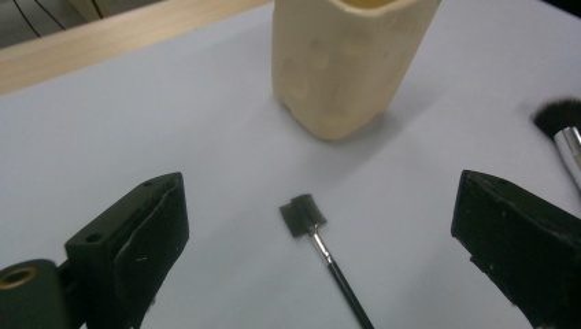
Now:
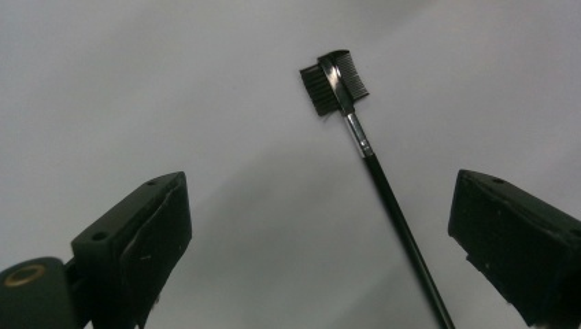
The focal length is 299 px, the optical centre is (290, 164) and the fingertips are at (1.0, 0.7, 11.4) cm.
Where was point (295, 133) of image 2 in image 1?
[276, 250]
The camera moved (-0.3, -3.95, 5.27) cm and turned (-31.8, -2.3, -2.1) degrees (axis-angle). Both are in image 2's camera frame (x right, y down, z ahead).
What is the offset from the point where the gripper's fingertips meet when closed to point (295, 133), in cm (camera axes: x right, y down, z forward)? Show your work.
Same point in image 1: (276, 250)
Lens distortion: small
Without the rotation = (276, 250) rotated by (31.8, 2.3, 2.1) degrees = (288, 79)
Shift in y = 79 - 133 = -54 px
Pixels from centre = 79 - 164 = -85 px
Depth = (focal length × move down - pixels from centre × move ahead) / shift = (299 × (-3.95) - (-85) × 5.27) / (-54) = (-1181.05 - (-447.95)) / (-54) = -733.1 / (-54) = 13.6 cm
Right of the camera = (x - centre x) × depth / focal length = (295 - 290) × 13.6 / 299 = 0.2 cm
Down from the camera = (y - centre y) × depth / focal length = (133 - 164) × 13.6 / 299 = -1.4 cm
From the fingertips = (right, down, depth) - fingertips = (0.2, -1.4, 13.6) - (1.0, 0.7, 11.4) = (-0.8, -2.1, 2.2) cm
If I closed now, would that point be between the fingertips? no
